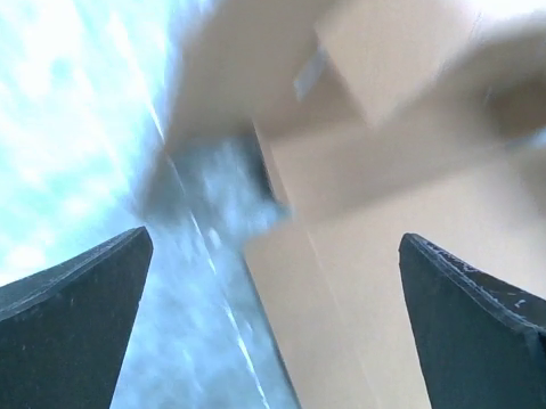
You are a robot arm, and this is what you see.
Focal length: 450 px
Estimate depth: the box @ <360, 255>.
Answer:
Estimated at 33.0 cm.
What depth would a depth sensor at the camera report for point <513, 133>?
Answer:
The camera is 44.2 cm from point <513, 133>.
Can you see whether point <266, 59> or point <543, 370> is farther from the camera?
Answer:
It would be point <266, 59>.
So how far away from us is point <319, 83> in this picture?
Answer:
Estimated at 26.7 cm.
